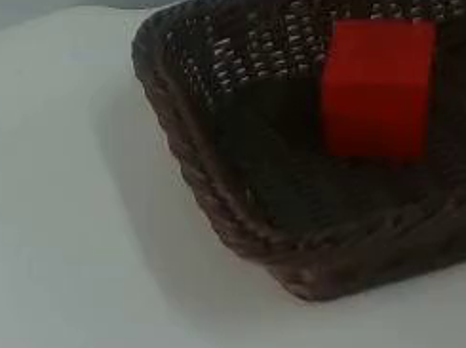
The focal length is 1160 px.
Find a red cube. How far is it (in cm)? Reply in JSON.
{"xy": [379, 63], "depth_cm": 56.1}
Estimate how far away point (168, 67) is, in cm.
58.6
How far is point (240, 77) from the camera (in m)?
0.63
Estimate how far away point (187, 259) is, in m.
0.59
